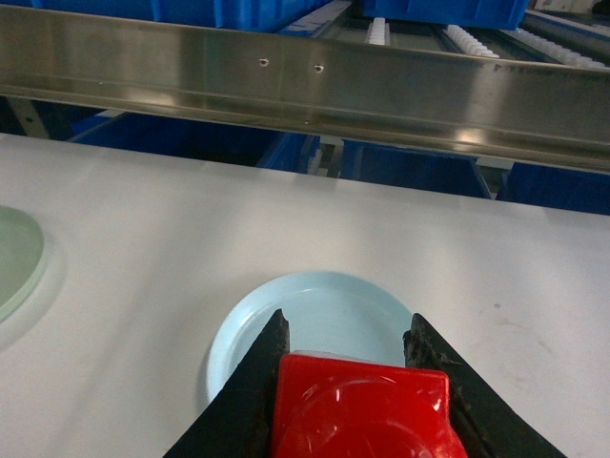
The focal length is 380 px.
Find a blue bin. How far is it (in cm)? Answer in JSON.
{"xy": [494, 14], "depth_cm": 78.1}
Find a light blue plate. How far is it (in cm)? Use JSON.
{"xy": [337, 314], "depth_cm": 35.1}
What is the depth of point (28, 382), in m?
0.29
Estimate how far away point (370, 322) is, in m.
0.35
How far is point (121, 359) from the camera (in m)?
0.31
